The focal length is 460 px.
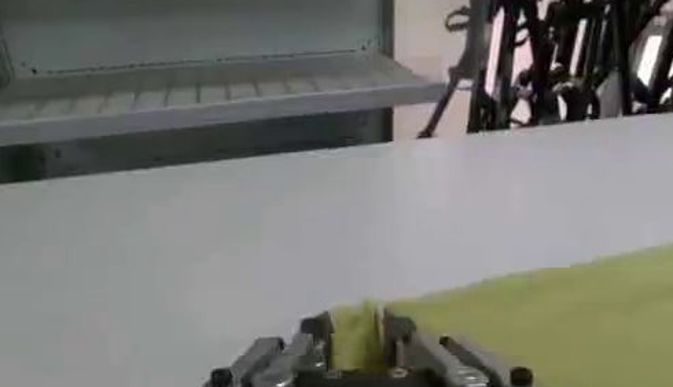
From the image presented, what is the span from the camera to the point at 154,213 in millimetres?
335

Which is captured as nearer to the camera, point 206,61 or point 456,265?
point 456,265

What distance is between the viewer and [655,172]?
15.33 inches

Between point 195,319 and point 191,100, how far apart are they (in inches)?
27.46

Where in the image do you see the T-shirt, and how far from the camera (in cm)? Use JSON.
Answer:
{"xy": [605, 331], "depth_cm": 21.9}

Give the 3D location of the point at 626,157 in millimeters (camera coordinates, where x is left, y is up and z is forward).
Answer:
(-268, 33, 422)

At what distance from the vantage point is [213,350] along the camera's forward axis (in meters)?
0.21

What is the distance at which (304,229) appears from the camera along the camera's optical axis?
31.0cm

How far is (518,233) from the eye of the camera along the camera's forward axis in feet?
0.99

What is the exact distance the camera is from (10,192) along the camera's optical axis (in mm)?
370

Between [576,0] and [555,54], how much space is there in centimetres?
12.2

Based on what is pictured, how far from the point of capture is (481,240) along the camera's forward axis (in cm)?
29.4

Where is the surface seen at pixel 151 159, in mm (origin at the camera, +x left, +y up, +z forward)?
(477, 86, 1167)

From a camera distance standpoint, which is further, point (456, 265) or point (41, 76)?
point (41, 76)

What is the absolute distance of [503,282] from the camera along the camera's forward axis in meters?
0.25

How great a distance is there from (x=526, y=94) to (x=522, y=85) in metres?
0.03

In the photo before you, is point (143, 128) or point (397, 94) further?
point (397, 94)

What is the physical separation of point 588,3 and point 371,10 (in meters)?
0.51
